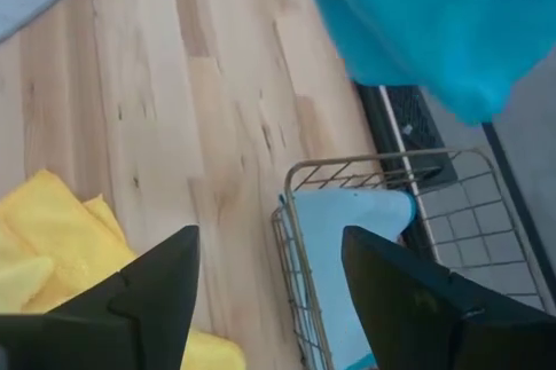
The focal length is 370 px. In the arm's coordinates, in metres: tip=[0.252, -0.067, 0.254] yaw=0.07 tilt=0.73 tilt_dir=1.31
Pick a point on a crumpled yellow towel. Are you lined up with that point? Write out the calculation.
Crumpled yellow towel: at (40, 248)
Where the gripper would land if lowered vertically: (168, 280)
Gap right in the picture ≈ -0.115 m
Gap up in the picture ≈ 0.026 m
Picture right, in the arm's axes = (cos(yaw), sin(yaw)) = (cos(0.07), sin(0.07)) = (0.998, 0.070)
Picture up, in the arm's axes = (-sin(yaw), cos(yaw)) = (-0.070, 0.998)
Move = gap right × picture right + gap up × picture up = -0.115 × (0.998, 0.070) + 0.026 × (-0.070, 0.998) = (-0.117, 0.018) m
Goal = tip + move = (0.252, -0.067) + (-0.117, 0.018) = (0.135, -0.049) m
Length of the move = √((-0.117)² + 0.018²) = 0.118 m
Lined up (within 0.02 m)? 0.118 ≥ 0.02, so no
